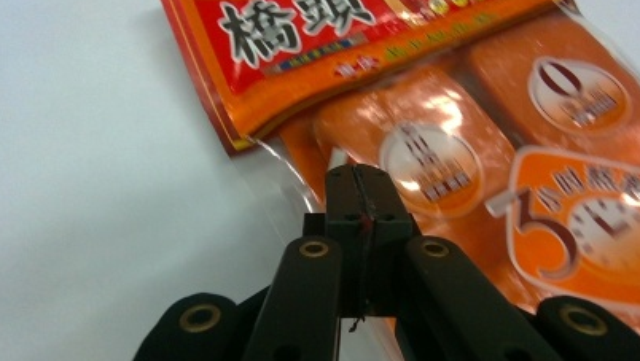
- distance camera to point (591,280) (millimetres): 90
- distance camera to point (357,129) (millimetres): 106
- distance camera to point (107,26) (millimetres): 161
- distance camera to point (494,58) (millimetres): 122
